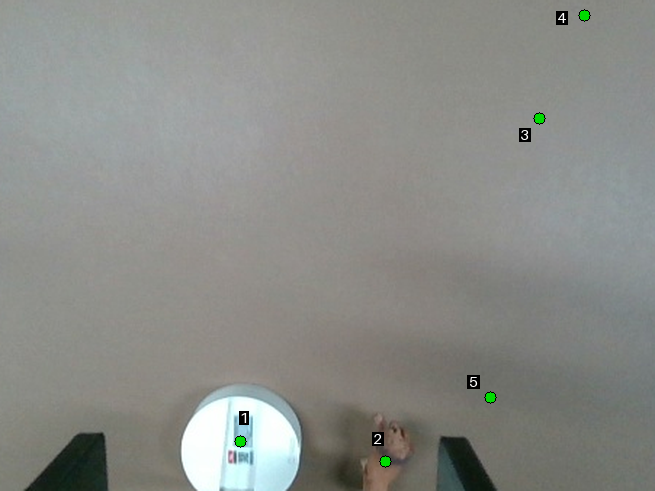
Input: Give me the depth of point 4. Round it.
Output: 21 inches
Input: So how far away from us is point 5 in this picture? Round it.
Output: 23 inches
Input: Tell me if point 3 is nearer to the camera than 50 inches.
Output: yes
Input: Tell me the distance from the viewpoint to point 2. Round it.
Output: 20 inches
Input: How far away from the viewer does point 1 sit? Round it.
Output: 22 inches
